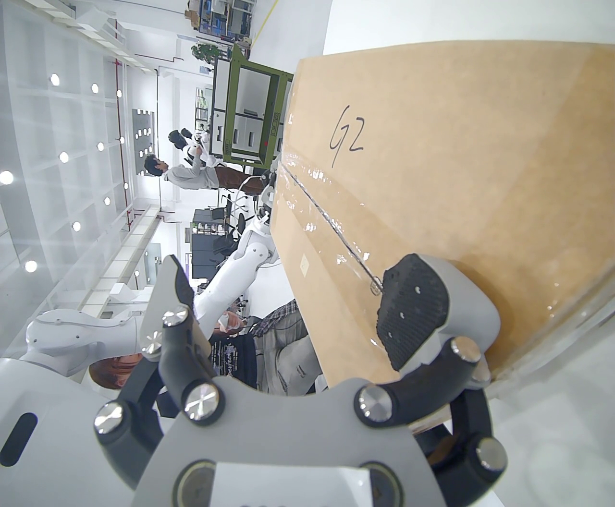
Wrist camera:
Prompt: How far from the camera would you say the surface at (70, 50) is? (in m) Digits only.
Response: 3.976

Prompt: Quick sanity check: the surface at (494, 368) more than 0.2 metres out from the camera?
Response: Nope

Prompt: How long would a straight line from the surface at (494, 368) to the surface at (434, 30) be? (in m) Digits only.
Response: 0.380

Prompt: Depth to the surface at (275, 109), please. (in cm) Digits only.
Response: 156.3

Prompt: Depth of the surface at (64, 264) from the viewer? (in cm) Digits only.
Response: 463.3

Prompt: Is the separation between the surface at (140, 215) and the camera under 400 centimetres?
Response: Nope

